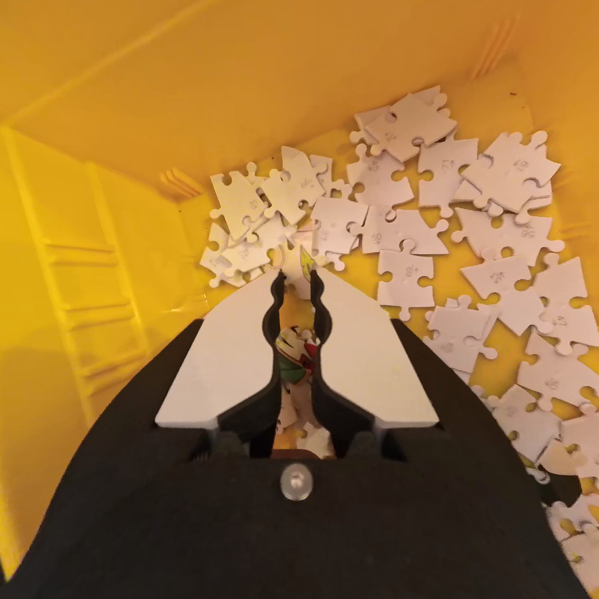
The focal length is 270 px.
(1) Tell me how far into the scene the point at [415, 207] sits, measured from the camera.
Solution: Approx. 134 mm
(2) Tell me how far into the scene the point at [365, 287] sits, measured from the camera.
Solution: Approx. 141 mm
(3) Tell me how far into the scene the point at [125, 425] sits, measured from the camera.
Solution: Approx. 62 mm
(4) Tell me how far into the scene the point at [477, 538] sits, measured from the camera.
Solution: Approx. 43 mm
